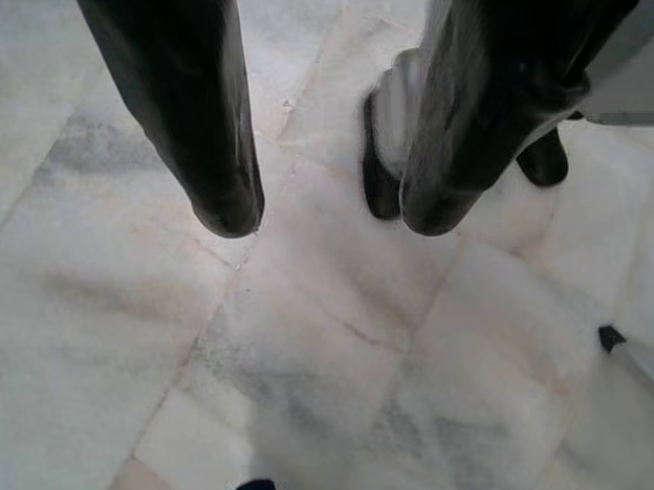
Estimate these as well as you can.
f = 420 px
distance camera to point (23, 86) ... 59.7 cm.
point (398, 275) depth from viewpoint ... 61.3 cm.
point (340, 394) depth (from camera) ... 60.1 cm.
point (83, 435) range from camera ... 58.0 cm.
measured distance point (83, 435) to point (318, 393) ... 33.8 cm.
